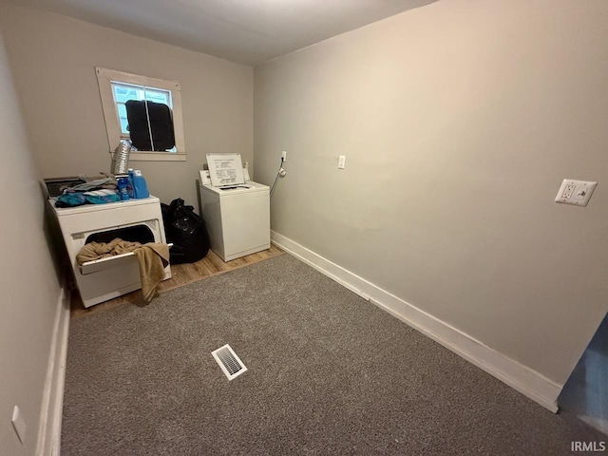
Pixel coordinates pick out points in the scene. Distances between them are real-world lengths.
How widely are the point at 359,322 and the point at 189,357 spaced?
47.6 inches

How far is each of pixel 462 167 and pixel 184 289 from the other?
2.32 m

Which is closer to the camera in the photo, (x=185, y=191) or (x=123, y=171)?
(x=123, y=171)

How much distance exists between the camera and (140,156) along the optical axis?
2.42 meters

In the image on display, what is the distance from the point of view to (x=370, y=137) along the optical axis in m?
1.84

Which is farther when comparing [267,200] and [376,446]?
[267,200]

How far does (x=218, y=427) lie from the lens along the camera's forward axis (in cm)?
113

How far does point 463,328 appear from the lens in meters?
1.60

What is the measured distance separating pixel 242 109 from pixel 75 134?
1.66 metres

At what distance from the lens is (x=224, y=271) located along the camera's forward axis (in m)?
2.43

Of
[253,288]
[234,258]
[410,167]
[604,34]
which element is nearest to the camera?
[604,34]

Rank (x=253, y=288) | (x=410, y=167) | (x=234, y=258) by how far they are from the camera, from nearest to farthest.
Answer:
(x=410, y=167), (x=253, y=288), (x=234, y=258)

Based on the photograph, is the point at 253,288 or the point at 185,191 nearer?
the point at 253,288

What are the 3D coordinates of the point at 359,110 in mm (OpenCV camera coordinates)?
(441, -932, 1869)

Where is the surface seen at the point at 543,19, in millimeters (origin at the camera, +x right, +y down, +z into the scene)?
(1092, -949, 1071)

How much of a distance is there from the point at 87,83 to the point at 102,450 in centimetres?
264

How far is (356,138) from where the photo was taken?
6.35ft

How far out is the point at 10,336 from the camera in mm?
857

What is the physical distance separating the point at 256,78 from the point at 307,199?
1.67m

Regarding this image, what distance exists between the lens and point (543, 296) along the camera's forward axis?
1.27 m

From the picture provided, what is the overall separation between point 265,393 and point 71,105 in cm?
274

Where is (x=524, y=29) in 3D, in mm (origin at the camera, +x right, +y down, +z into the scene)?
(1053, -944, 1122)

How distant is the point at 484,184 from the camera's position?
137cm
